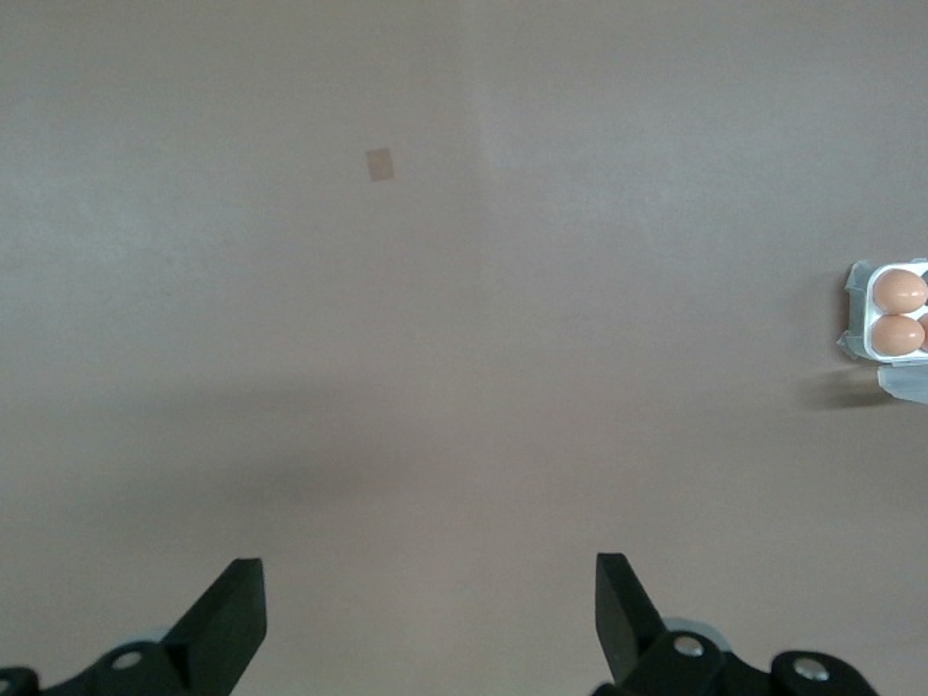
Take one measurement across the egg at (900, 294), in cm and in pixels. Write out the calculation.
Actual size: about 4.2 cm
Edge pixels: (900, 268), (900, 312)
Apparent size = 312 - 268 = 44 px
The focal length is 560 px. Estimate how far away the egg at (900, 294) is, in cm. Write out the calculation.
Depth = focal length * actual size / apparent size = 560 * 4.2 / 44 = 53.5 cm
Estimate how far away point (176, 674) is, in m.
0.102
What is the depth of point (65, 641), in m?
0.621
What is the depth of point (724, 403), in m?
0.599
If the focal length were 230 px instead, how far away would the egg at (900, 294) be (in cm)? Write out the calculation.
Depth = focal length * actual size / apparent size = 230 * 4.2 / 44 = 22.0 cm
